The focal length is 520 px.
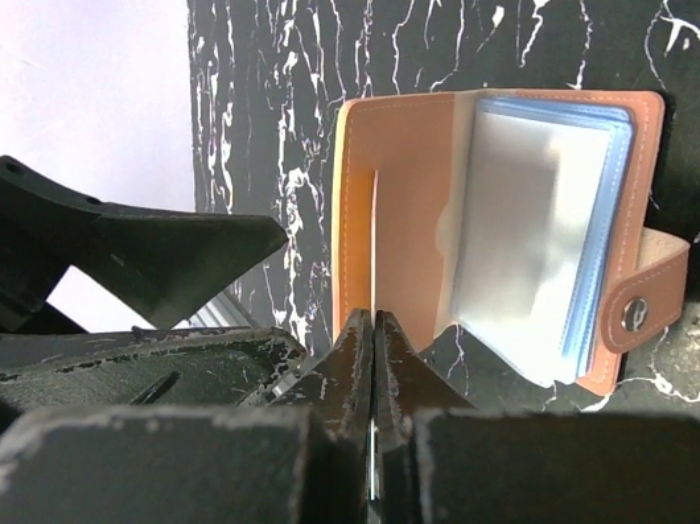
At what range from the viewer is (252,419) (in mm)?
35

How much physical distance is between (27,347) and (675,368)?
0.19m

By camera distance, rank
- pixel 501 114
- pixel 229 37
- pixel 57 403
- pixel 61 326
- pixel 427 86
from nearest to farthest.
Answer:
pixel 57 403 < pixel 501 114 < pixel 61 326 < pixel 427 86 < pixel 229 37

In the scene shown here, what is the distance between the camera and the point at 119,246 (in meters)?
0.22

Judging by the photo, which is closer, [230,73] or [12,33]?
[230,73]

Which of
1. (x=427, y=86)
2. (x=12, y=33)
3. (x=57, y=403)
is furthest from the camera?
(x=12, y=33)

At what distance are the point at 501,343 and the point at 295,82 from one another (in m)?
0.23

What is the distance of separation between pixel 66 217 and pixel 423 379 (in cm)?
18.1

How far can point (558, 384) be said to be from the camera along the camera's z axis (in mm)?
200

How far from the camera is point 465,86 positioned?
8.54 inches

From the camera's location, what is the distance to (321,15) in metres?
0.30

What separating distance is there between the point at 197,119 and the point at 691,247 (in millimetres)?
480

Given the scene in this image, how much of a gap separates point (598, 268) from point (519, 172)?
42 mm

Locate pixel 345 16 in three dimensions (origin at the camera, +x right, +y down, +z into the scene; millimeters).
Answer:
(-2, -136, 284)

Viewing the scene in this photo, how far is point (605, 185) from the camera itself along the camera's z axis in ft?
0.50

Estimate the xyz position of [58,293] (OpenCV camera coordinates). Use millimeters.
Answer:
(-322, 35, 589)

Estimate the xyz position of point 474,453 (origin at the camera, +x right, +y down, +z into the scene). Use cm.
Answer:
(0.8, 1.2, 3.2)

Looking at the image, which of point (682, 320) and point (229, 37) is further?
point (229, 37)

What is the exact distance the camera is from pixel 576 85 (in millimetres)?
173

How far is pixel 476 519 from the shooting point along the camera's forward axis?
0.098 feet

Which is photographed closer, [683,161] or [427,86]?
[683,161]

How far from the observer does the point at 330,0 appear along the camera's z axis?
0.966 ft

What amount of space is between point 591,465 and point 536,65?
0.605 ft
